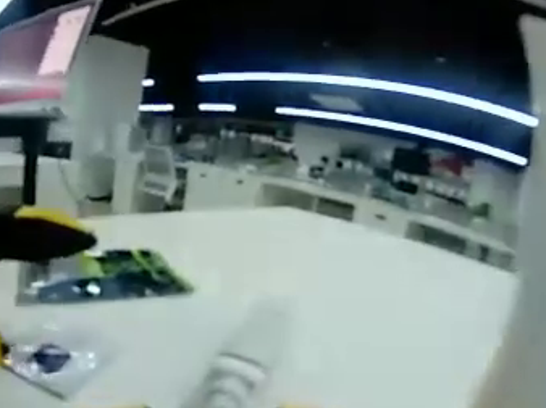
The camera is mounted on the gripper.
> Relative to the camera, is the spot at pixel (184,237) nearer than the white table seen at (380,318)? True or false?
False.
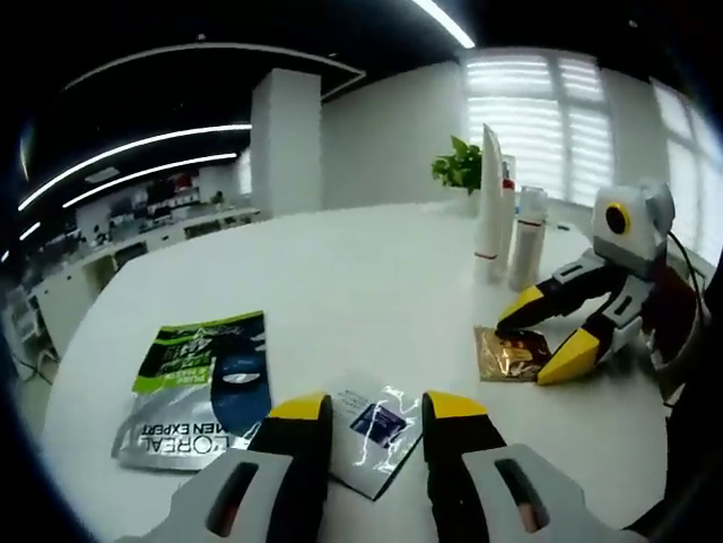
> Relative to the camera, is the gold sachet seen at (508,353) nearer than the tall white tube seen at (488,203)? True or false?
True.
